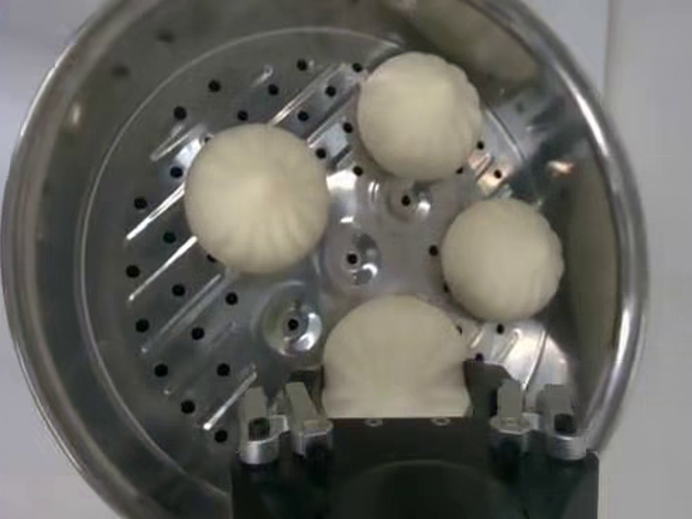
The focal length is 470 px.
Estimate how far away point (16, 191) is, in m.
0.166
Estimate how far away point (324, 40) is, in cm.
27.9
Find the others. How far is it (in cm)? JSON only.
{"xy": [256, 196], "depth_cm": 21.2}
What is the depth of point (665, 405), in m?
0.452
